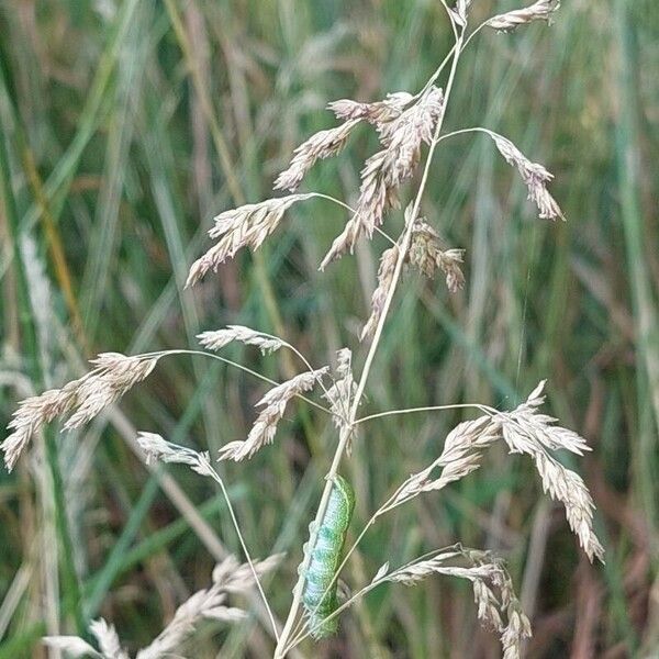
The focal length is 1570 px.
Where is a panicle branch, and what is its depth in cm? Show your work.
Position in the image: (242, 232)
Opposite edges: (186, 281), (312, 194)
Span in pixels = sqrt((312 - 186)**2 + (281 - 194)**2) = 153 px
Actual span ~ 2.4 cm
Distance = focal length * actual span / span in pixels = 1570 * 2.4 / 153 = 24.6 cm
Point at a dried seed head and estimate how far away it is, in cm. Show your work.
Position in the image: (389, 168)
Opposite edges: (323, 267), (435, 87)
Span in pixels = sqrt((435 - 323)**2 + (267 - 87)**2) = 212 px
Actual span ~ 3.3 cm
Distance = focal length * actual span / span in pixels = 1570 * 3.3 / 212 = 24.4 cm
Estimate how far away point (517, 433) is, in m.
0.237
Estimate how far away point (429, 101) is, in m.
0.243
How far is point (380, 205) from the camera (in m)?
0.240
